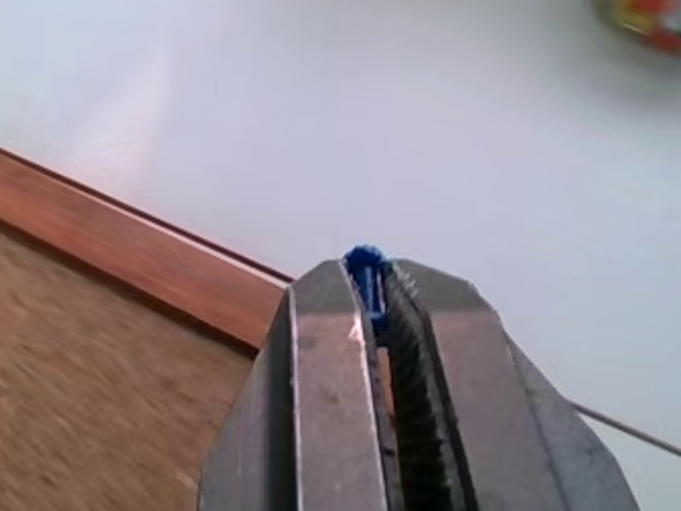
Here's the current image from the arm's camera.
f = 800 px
> What is the distance between the spot at <375, 473> and the small blue pushpin at <367, 278>, measured point to point? Report lengths in inches. Return JSON.
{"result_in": 1.3}
> The spot at <80, 414> from the spot at <102, 224>, distance? Report lengths in inches. Return JSON.
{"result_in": 2.1}
> Is it the case that the small blue pushpin at <367, 278> lies farther from the camera than the spot at <155, 376>? Return JSON.
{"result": false}
> Which of these two is further from the camera: the spot at <94, 59>, the spot at <375, 473>? Return JSON.
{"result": "spot at <94, 59>"}
> Roughly how far is the spot at <213, 209> from the spot at <155, 376> in the actual scene? Report lengths in inches. Return JSON.
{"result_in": 1.9}
